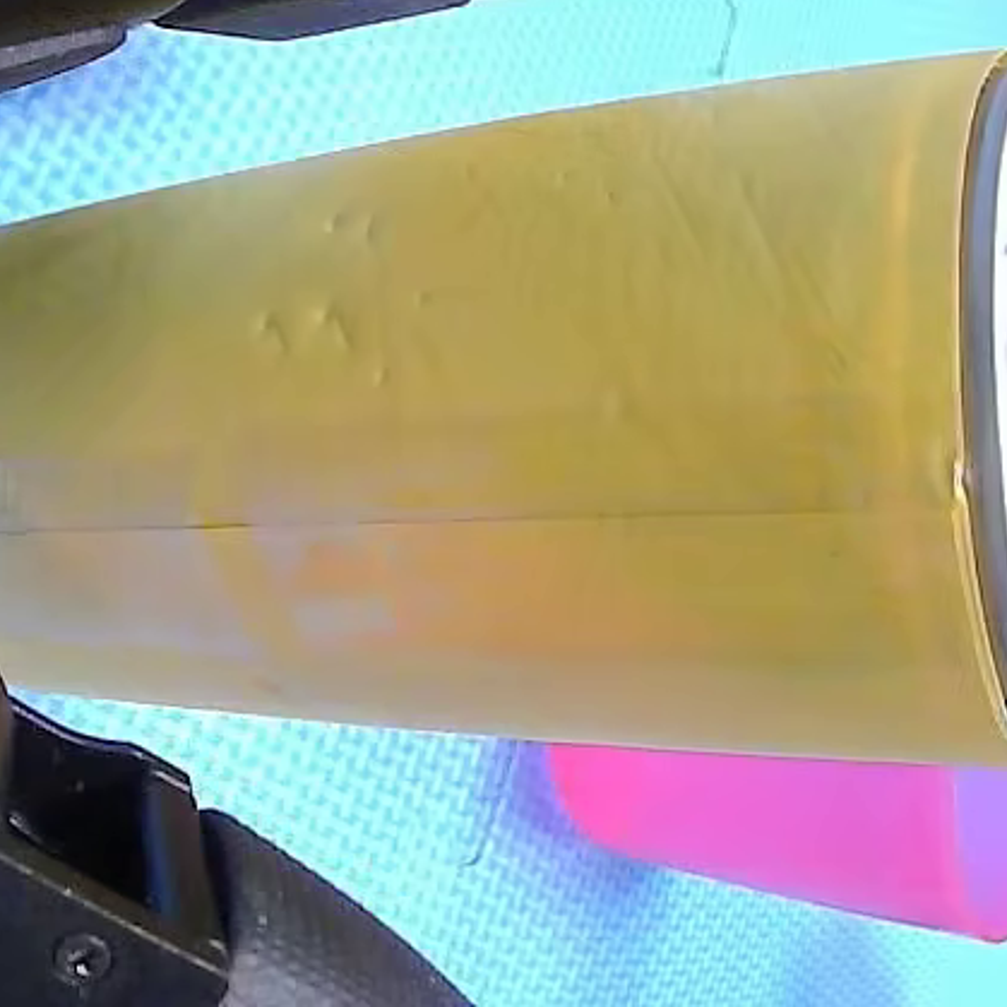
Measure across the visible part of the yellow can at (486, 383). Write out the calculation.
Physical size ≈ 4.5 cm
Opposite edges: (486, 128), (486, 731)
Size in the image = 731 - 128 = 603 px
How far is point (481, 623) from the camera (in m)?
0.114
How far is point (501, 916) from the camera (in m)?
0.278
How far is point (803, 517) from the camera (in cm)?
9.5
